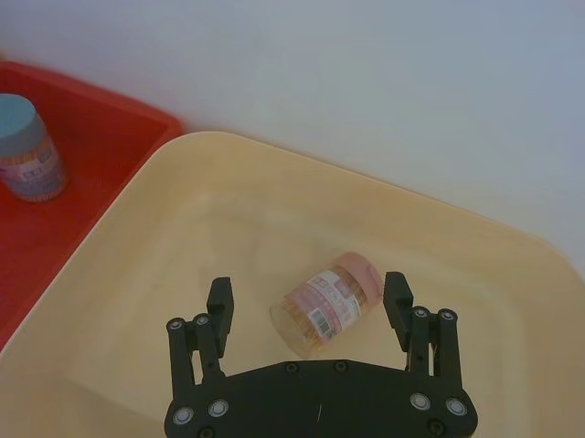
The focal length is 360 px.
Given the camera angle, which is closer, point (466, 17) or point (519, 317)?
point (466, 17)

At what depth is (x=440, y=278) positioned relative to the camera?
0.313 m

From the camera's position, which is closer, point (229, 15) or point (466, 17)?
point (466, 17)

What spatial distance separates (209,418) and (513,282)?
0.954 feet

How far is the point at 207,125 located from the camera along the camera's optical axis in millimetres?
314

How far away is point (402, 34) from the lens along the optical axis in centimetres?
20.4

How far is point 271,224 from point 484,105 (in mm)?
200

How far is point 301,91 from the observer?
0.257m

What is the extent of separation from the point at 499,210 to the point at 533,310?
0.338 ft

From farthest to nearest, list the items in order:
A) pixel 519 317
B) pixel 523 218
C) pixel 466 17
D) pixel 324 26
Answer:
pixel 519 317 > pixel 523 218 > pixel 324 26 > pixel 466 17

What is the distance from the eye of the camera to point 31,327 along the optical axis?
0.192 meters

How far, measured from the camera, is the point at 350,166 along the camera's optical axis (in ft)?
0.958

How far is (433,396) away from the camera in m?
0.104

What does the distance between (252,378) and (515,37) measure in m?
0.206

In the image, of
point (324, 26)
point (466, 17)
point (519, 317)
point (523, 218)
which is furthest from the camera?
point (519, 317)

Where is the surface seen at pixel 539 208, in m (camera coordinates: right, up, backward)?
(0.175, 0.007, -0.254)

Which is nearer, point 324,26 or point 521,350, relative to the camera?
point 324,26

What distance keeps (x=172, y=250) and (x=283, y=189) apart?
4.36 inches

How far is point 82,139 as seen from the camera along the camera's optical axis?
0.345 meters

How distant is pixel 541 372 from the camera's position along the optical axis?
277 millimetres

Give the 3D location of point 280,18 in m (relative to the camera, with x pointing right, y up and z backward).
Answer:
(-0.009, 0.125, -0.222)

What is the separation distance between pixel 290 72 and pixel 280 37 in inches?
0.95

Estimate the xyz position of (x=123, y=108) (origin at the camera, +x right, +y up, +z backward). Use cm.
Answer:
(-14.5, 9.5, -30.4)
